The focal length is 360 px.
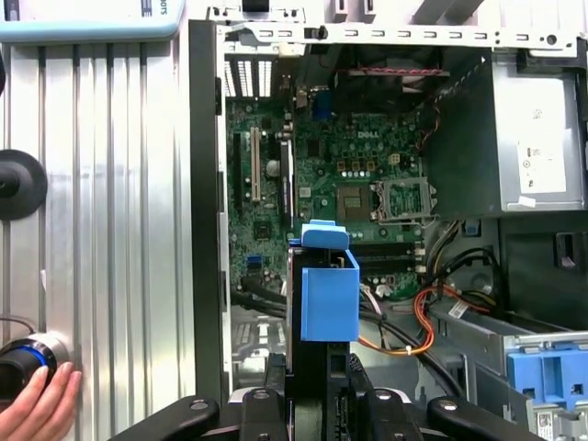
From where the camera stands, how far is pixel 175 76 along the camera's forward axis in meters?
0.45

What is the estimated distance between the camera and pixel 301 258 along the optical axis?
0.441ft

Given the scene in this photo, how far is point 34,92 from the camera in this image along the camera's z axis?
0.43 m

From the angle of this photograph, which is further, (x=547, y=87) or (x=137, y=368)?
(x=137, y=368)

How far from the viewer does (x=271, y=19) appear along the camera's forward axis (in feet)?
1.07

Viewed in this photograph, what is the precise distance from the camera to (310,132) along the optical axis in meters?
0.44

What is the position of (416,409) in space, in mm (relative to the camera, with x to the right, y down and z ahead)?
(37, 56, 110)

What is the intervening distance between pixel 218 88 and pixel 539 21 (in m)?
0.48

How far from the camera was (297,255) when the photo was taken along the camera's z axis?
0.13m

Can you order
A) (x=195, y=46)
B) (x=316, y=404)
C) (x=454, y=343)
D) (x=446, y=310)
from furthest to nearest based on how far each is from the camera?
1. (x=446, y=310)
2. (x=454, y=343)
3. (x=195, y=46)
4. (x=316, y=404)

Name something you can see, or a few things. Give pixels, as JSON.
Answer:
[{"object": "orange cables", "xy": [424, 317]}]

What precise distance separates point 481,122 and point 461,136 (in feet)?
0.12

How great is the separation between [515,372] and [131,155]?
0.45m

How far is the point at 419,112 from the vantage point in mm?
455

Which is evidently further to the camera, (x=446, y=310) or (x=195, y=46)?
(x=446, y=310)

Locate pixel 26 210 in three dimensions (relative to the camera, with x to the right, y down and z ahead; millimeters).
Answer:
(-314, -16, 421)

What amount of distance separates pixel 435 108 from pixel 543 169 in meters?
0.14

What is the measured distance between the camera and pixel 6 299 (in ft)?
1.37
